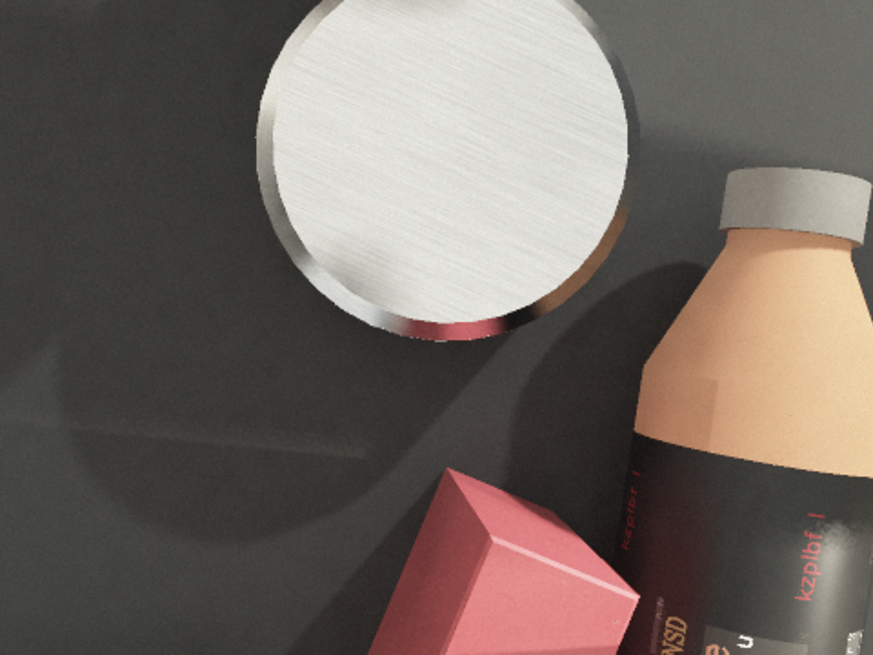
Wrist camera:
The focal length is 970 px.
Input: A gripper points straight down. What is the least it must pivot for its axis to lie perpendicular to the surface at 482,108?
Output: About 0°
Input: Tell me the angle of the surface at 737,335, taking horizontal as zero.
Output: About 48°
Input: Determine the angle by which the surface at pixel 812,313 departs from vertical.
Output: About 65°
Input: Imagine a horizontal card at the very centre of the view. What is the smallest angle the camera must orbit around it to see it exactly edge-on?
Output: About 84°
